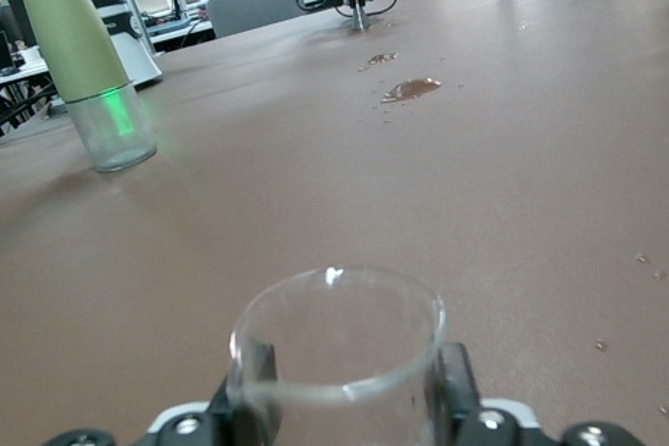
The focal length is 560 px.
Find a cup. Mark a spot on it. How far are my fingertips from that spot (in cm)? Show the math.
Where the fingertips would meet: pixel (354, 367), depth: about 16.4 cm
Cup: pixel (351, 414), depth: about 12.2 cm
Forward = object depth - fingertip depth = 12.2 - 16.4 = -4.2 cm
Right of the fingertips: about 0.2 cm
Down from the fingertips: about -0.5 cm
Total distance = sqrt(forward^2 + right^2 + down^2) = sqrt((-4.2)^2 + 0.2^2 + (-0.5)^2) = 4.2 cm
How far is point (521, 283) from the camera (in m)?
0.263
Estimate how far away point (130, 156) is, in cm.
61.5
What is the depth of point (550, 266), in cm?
27.0
